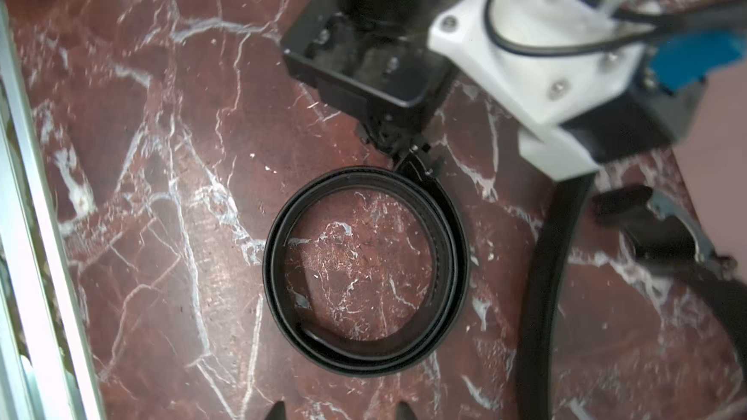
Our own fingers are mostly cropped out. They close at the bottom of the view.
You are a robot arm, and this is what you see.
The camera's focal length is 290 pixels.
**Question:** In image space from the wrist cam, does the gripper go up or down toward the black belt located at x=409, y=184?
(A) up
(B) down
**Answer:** (A)

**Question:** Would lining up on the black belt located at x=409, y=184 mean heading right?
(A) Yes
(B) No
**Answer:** (A)

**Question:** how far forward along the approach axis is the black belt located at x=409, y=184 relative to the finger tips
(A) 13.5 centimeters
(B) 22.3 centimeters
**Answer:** (A)

